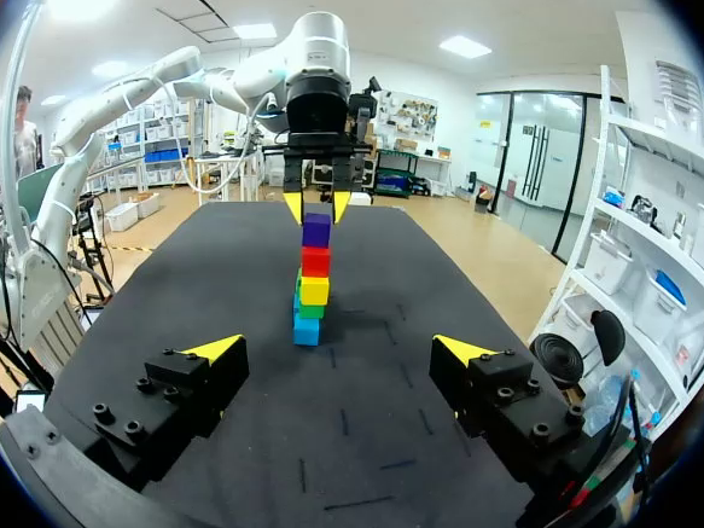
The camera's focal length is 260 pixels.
more distant: the purple cube near (315, 230) or point (389, 342): point (389, 342)
point (403, 209) z-depth: 11.4 feet
estimated depth of point (420, 180): 14.2 feet
